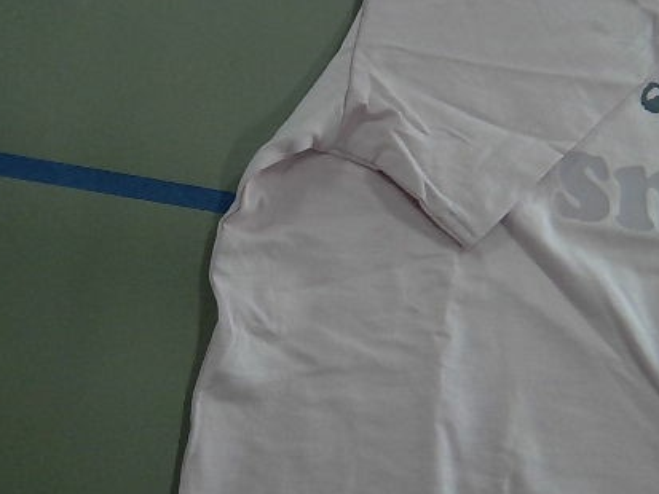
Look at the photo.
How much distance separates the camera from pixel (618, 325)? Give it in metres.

Around 0.328 m.

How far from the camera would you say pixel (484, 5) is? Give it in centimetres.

Around 35.9 cm.

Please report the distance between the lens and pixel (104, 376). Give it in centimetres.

Around 28.9 cm.

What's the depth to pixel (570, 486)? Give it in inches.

Around 12.1 in.

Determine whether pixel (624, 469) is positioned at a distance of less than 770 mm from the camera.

Yes.

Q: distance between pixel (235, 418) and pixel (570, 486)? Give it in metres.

Around 0.138 m.

